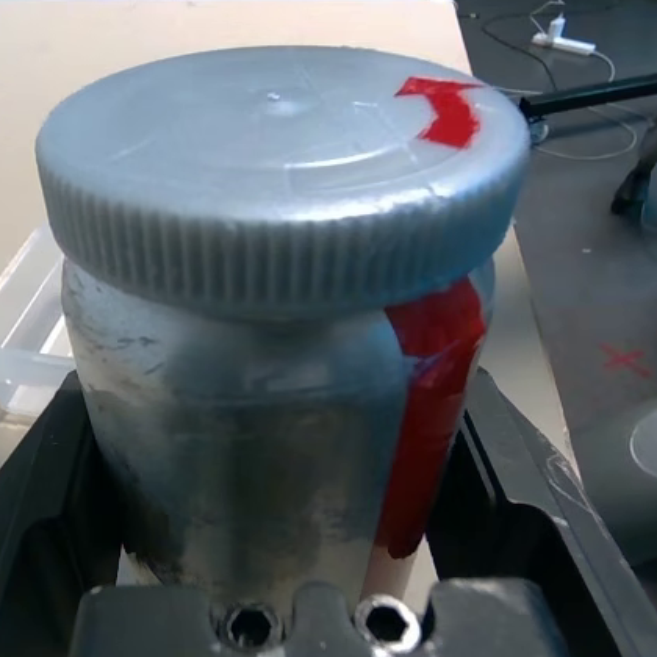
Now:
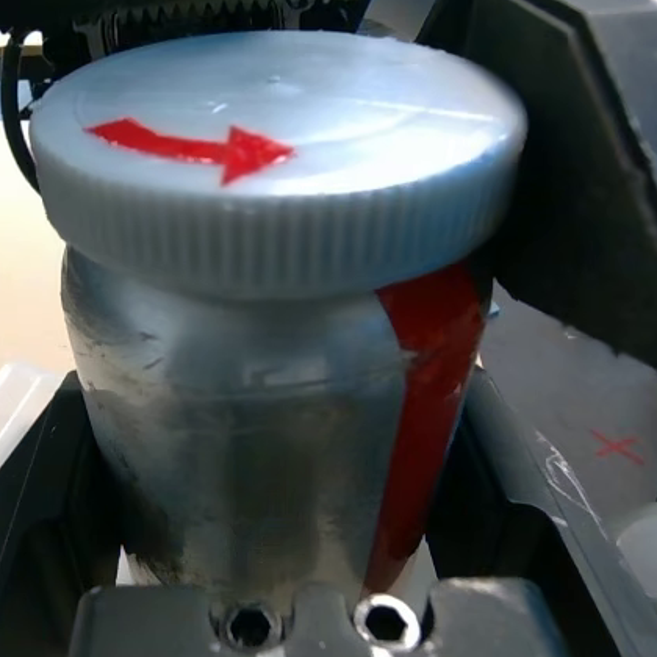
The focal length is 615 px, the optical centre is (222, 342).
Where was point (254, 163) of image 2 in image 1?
moved
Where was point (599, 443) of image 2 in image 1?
[607, 355]
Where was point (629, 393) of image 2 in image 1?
[641, 307]
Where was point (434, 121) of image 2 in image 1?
moved
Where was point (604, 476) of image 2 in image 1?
[609, 386]
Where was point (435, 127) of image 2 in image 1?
moved
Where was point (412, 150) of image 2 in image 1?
moved
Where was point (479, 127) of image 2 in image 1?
moved
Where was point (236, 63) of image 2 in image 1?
moved
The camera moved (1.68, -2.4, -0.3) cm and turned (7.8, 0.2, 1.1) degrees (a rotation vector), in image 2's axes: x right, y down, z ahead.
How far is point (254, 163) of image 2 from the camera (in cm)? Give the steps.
In image 1: it moved, so can't triangulate
Depth by eye ≈ 6.0 cm
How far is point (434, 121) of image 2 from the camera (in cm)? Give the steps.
In image 1: it moved, so can't triangulate
Depth by eye ≈ 6.4 cm
